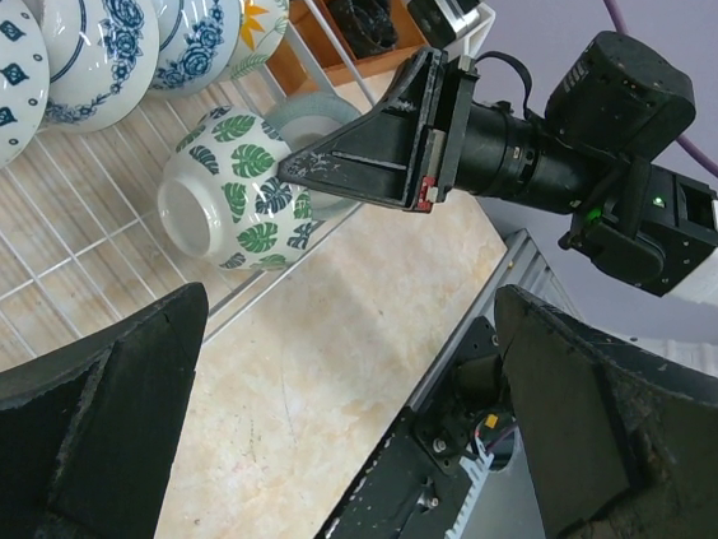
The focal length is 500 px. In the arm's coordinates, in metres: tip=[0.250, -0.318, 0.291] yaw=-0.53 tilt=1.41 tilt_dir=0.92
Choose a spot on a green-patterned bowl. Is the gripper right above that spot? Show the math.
Green-patterned bowl: at (227, 208)
Where the gripper would land: (118, 414)
Gap right in the image ≈ 0.008 m
Gap up in the image ≈ 0.102 m
Image right, in the arm's axes = (cos(yaw), sin(yaw)) = (cos(-0.53), sin(-0.53)) = (0.863, -0.506)
Image up, in the arm's axes = (-sin(yaw), cos(yaw)) = (0.506, 0.863)
Move = gap right × image right + gap up × image up = 0.008 × (0.863, -0.506) + 0.102 × (0.506, 0.863) = (0.059, 0.084) m
Target = tip + move = (0.250, -0.318) + (0.059, 0.084) = (0.309, -0.234) m
Length of the move = √(0.059² + 0.084²) = 0.103 m
Lined up (within 0.02 m)? 0.103 ≥ 0.02, so no
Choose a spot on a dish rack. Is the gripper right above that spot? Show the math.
Dish rack: at (54, 246)
Where the gripper would land: (118, 414)
Gap right in the image ≈ -0.070 m
Gap up in the image ≈ 0.107 m
Image right, in the arm's axes = (cos(yaw), sin(yaw)) = (cos(-0.53), sin(-0.53)) = (0.863, -0.506)
Image up, in the arm's axes = (-sin(yaw), cos(yaw)) = (0.506, 0.863)
Move = gap right × image right + gap up × image up = -0.070 × (0.863, -0.506) + 0.107 × (0.506, 0.863) = (-0.006, 0.128) m
Target = tip + move = (0.250, -0.318) + (-0.006, 0.128) = (0.244, -0.190) m
Length of the move = √((-0.006)² + 0.128²) = 0.128 m
Lined up (within 0.02 m)? 0.128 ≥ 0.02, so no
